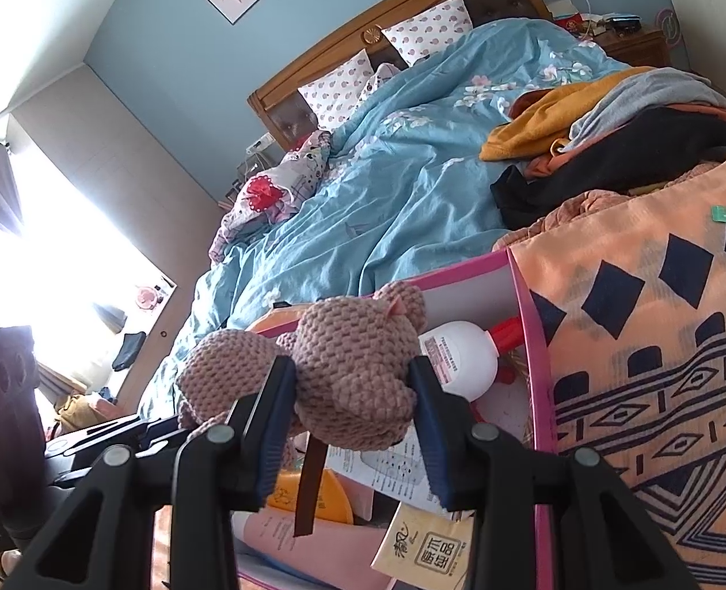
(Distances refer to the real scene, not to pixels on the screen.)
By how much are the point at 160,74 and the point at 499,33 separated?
7.297 ft

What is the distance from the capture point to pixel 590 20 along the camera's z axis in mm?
1048

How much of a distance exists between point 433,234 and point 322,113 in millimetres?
1436

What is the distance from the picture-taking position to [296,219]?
0.983 m

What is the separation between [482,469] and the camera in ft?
0.236

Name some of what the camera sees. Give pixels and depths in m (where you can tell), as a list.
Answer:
- white bottle [459,359]: 0.254 m
- orange patterned blanket [710,354]
- box [531,354]: 0.178 m
- orange tube [315,498]

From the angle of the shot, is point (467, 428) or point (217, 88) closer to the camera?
point (467, 428)

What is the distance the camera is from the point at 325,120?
5.601ft

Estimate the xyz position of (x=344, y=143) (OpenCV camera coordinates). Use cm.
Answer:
(-7.1, -60.0, 132.0)

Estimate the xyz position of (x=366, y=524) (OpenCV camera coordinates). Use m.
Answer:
(0.004, 0.176, 0.231)

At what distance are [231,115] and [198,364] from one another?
2464 millimetres

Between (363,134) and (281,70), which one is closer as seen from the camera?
(363,134)

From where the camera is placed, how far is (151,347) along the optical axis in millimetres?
2020

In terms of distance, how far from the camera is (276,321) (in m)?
0.587

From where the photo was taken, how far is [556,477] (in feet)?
0.222

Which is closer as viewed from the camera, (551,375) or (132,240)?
(551,375)

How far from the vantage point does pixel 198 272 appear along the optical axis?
2453 mm

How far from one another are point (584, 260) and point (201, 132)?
8.705ft
